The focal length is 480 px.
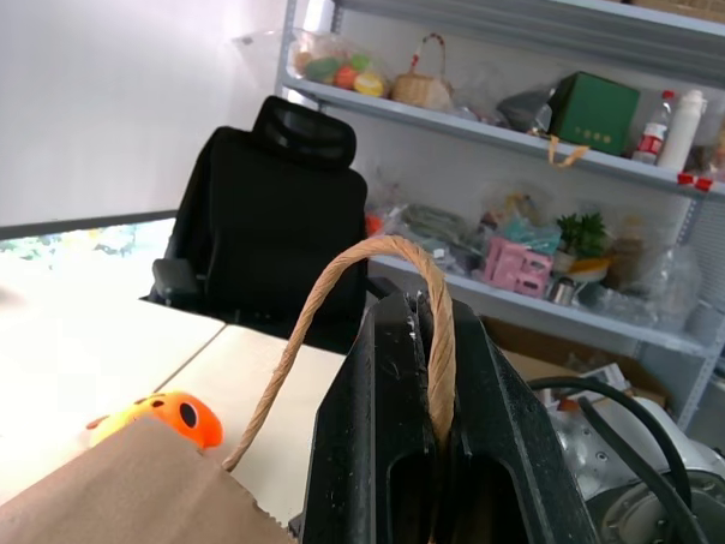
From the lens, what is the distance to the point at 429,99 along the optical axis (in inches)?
54.05

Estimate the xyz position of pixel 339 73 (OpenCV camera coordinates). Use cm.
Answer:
(-7.0, -59.2, 141.6)

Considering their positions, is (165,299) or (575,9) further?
(575,9)

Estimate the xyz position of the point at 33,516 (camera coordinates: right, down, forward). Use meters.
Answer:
(-0.113, 0.084, 0.160)

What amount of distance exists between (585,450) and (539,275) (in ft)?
4.105

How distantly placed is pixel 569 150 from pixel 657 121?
25.7cm

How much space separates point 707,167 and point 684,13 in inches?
16.24

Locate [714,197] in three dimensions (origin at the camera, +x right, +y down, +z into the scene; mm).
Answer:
(1048, -222, 1388)

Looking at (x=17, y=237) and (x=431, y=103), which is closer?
(x=17, y=237)

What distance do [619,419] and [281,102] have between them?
1188 mm

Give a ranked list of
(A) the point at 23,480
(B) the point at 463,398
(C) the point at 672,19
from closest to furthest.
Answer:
1. (B) the point at 463,398
2. (A) the point at 23,480
3. (C) the point at 672,19

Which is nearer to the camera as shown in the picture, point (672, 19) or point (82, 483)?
point (82, 483)

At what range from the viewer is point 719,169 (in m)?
1.293

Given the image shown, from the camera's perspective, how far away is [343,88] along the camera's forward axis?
1.419m

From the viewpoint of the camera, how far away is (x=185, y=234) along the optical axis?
125.2cm

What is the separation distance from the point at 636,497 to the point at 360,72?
54.01 inches

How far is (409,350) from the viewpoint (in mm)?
73

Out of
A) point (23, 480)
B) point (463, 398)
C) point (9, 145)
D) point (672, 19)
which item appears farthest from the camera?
point (672, 19)

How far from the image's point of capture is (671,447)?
22.5 cm

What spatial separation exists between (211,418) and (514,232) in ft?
3.942

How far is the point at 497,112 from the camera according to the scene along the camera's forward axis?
144.4 centimetres

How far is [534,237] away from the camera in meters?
1.421

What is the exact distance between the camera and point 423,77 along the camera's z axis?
1.366 meters
